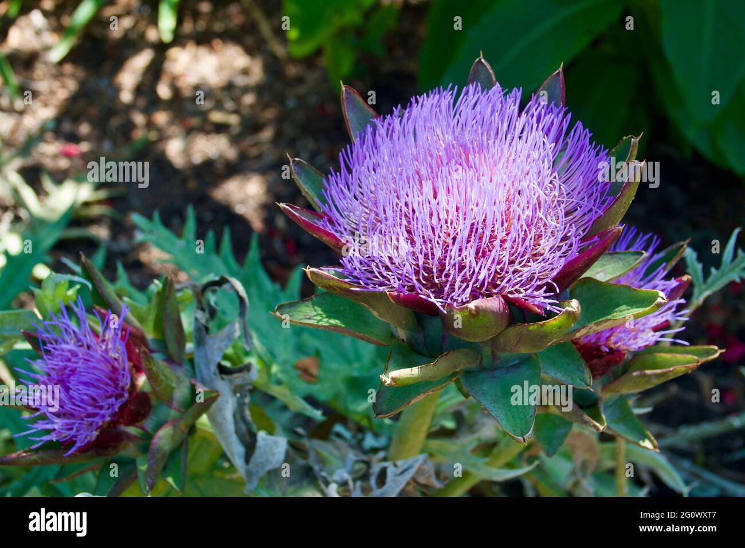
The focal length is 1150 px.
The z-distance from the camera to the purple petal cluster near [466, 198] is 43.7 centimeters.
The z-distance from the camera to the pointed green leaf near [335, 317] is 44.9 centimeters.
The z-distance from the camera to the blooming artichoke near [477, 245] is 43.4 centimeters.
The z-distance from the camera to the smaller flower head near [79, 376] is 48.1 centimeters.
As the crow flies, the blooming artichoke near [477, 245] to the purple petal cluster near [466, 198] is 1.9 centimeters.
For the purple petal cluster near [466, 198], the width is 11.0 centimeters.
